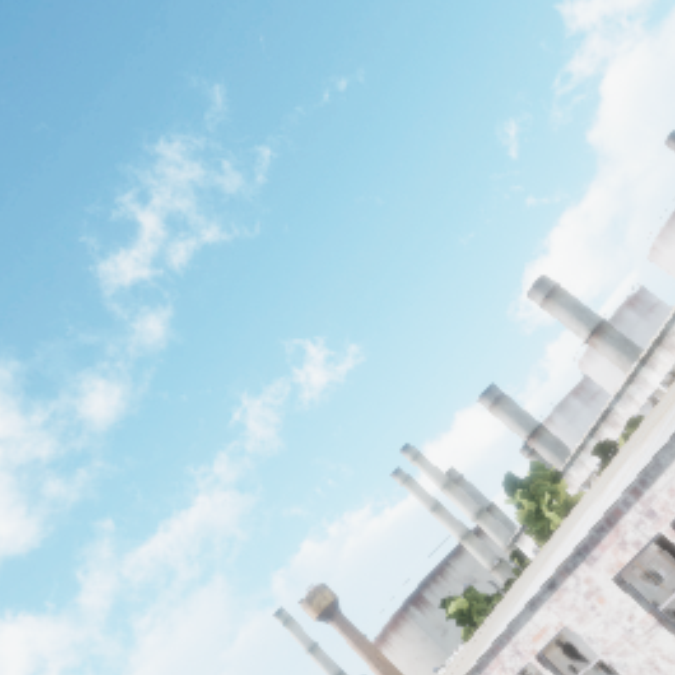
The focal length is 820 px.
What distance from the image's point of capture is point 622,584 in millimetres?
12683

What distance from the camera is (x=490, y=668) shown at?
17.1 m

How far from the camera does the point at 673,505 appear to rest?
10.9 meters

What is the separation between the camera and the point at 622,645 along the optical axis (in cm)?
1332

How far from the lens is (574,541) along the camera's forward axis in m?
13.6

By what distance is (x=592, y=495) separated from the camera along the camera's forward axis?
58.2ft

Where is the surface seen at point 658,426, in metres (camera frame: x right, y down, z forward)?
(5.36, 1.50, 13.09)

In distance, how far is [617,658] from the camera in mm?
13591

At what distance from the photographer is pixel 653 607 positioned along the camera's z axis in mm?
12464

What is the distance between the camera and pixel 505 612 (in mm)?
19025
